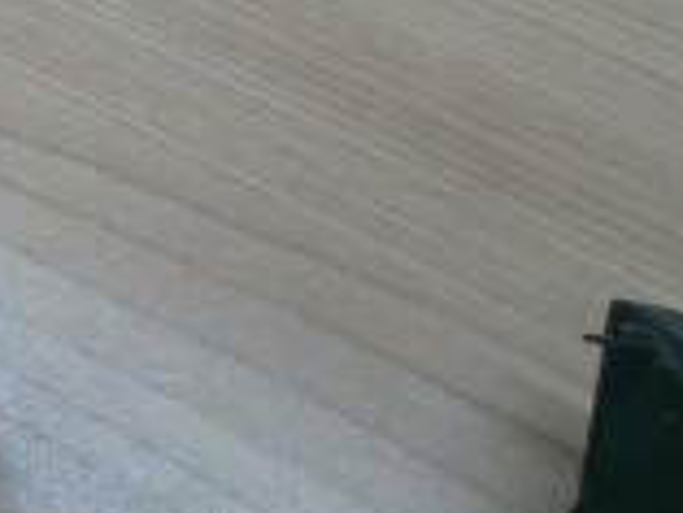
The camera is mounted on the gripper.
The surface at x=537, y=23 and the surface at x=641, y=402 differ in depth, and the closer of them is the surface at x=641, y=402.
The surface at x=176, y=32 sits 13.8 cm from the camera.
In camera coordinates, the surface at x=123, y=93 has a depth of 13.1 cm.
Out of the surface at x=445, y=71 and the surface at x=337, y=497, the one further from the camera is the surface at x=445, y=71.
